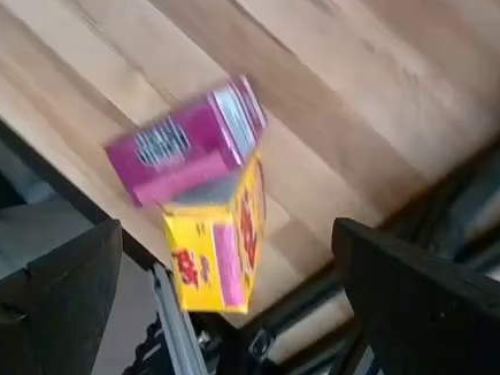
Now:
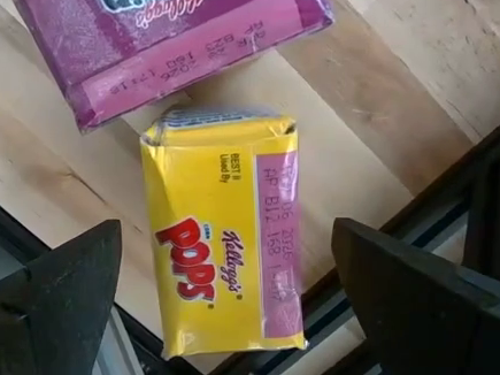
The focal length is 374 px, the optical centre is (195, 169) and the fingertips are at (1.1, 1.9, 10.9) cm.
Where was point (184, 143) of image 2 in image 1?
[180, 216]
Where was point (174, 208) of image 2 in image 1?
[177, 243]
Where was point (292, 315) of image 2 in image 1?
[236, 296]
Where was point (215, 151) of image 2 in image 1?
[194, 220]
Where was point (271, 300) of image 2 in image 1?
[225, 289]
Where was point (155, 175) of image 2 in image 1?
[168, 229]
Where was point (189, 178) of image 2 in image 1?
[183, 231]
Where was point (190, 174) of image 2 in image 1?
[183, 229]
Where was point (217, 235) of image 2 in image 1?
[197, 257]
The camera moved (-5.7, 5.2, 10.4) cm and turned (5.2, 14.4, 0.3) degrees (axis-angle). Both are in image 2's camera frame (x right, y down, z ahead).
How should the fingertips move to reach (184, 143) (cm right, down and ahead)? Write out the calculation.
Match in image 1: (180, 216)
Lens distortion: small
Without the rotation = (180, 216) rotated by (-5.2, -14.4, -0.3) degrees = (82, 254)
Parallax in y = 254 - 143 = 111 px
Pixels from centre = 254 - 169 = 85 px
Depth = (focal length * move down - pixels from centre * move ahead) / parallax = (374 * 5.2 - 85 * 10.4) / 111 = (1944.8 - 884) / 111 = 1060.8 / 111 = 9.6 cm
Right of the camera = (x - centre x) * depth / focal length = (184 - 195) * 9.6 / 374 = -0.3 cm
Down from the camera = (y - centre y) * depth / focal length = (143 - 169) * 9.6 / 374 = -0.7 cm
Offset = (right, down, depth) - fingertips = (-0.3, -0.7, 9.6) - (1.1, 1.9, 10.9) = (-1.4, -2.6, -1.3) cm
Is that point where the fingertips would close? no
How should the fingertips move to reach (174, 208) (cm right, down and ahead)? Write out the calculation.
Match in image 1: (177, 243)
Lens distortion: small
Without the rotation = (177, 243) rotated by (-5.2, -14.4, -0.3) degrees = (78, 284)
Parallax in x = 78 - 174 = -96 px
Pixels from centre = 78 - 195 = -117 px
Depth = (focal length * move right - pixels from centre * move ahead) / parallax = (374 * (-5.7) - (-117) * 10.4) / (-96) = (-2131.8 - (-1216.8)) / (-96) = -915 / (-96) = 9.5 cm
Right of the camera = (x - centre x) * depth / focal length = (174 - 195) * 9.5 / 374 = -0.5 cm
Down from the camera = (y - centre y) * depth / focal length = (208 - 169) * 9.5 / 374 = 1.0 cm
Offset = (right, down, depth) - fingertips = (-0.5, 1.0, 9.5) - (1.1, 1.9, 10.9) = (-1.6, -0.9, -1.4) cm
Is that point where the fingertips would close? maybe
